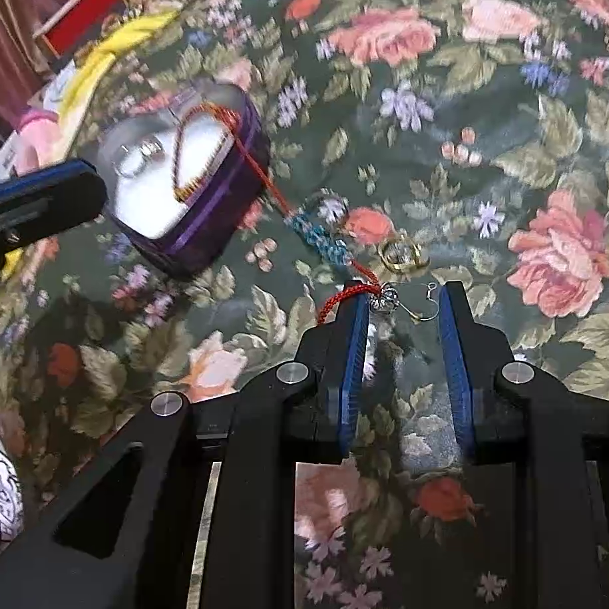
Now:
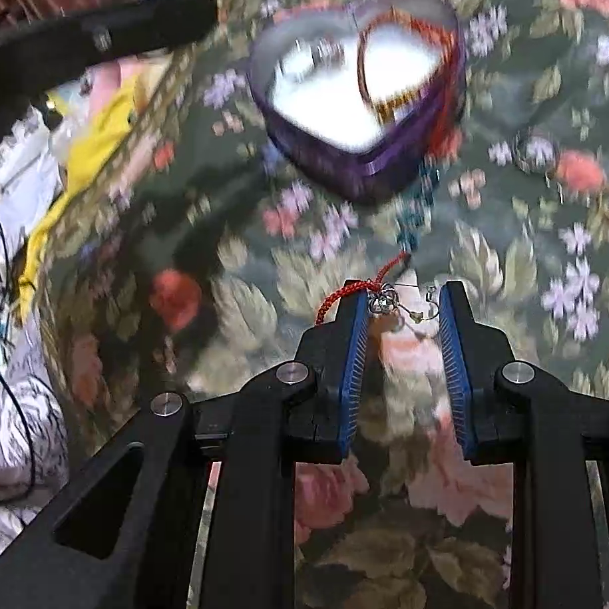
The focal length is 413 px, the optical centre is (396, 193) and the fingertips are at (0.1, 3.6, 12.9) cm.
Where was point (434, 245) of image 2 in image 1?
[234, 307]
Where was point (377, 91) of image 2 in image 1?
[183, 180]
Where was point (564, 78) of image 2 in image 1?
[350, 137]
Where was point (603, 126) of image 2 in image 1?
[389, 177]
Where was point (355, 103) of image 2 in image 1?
[167, 193]
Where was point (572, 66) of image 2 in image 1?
[360, 123]
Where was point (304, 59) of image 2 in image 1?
[134, 159]
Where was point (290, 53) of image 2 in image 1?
[122, 157]
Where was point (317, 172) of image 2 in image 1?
[147, 254]
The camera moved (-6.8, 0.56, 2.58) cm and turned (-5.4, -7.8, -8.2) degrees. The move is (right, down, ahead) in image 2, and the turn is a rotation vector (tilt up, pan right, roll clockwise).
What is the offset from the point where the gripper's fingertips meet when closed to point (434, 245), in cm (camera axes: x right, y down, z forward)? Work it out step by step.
In image 1: (234, 307)
Lens distortion: too large to triangulate
Depth by eye ≈ 15.5 cm
Right of the camera = (x − centre x) × depth / focal length = (434 − 396) × 15.5 / 413 = 1.4 cm
Down from the camera = (y − centre y) × depth / focal length = (245 − 193) × 15.5 / 413 = 2.0 cm
Offset = (right, down, depth) − fingertips = (1.4, 2.0, 15.5) − (0.1, 3.6, 12.9) = (1.3, -1.6, 2.6) cm
Between the fingers? no
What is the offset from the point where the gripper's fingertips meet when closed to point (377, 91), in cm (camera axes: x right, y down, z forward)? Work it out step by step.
In image 1: (183, 180)
Lens distortion: too large to triangulate
Depth by eye ≈ 16.8 cm
Right of the camera ≈ -0.8 cm
Down from the camera ≈ -4.3 cm
Offset = (right, down, depth) − fingertips = (-0.8, -4.3, 16.8) − (0.1, 3.6, 12.9) = (-0.9, -7.9, 3.9) cm
Between the fingers? no
